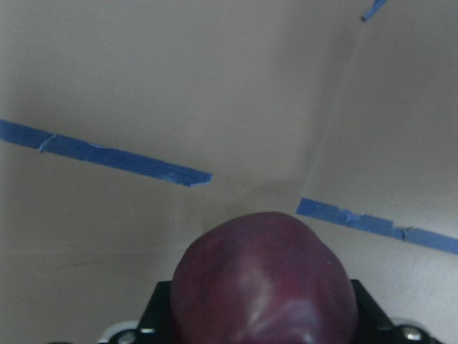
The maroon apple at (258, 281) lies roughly 4.0 centimeters from the fingertips.
